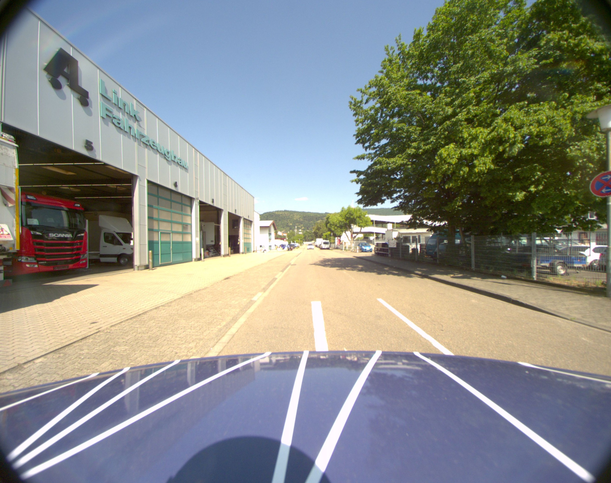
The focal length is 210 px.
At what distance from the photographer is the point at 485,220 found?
35.8 ft

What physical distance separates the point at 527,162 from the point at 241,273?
41.2 feet

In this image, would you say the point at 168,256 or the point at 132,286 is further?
the point at 168,256

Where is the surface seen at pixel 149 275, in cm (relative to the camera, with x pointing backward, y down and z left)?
(-1023, 149, 752)

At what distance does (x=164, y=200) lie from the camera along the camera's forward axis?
42.5ft

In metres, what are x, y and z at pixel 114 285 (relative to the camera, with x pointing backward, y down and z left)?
(-7.89, 1.53, 7.05)

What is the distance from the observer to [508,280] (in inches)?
275

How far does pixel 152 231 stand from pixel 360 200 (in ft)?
40.6

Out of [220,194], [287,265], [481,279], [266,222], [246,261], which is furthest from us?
[266,222]

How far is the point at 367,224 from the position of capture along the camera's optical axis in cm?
4705

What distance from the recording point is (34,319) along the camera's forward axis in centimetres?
453

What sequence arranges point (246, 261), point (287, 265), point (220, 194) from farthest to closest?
point (220, 194) → point (246, 261) → point (287, 265)

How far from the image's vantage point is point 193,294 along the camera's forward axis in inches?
269

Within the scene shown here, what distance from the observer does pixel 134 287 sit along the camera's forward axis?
772 cm

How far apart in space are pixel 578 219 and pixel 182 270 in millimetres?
17002

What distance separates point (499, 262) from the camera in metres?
10.2

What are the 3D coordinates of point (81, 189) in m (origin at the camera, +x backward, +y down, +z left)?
(-24.90, -6.29, 26.15)

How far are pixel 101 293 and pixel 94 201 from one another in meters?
34.3

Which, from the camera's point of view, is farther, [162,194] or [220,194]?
[220,194]

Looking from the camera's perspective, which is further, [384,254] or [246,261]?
[384,254]

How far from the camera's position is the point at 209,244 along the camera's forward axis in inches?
924

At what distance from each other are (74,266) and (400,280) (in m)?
13.6

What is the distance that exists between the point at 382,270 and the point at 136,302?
9.91 metres
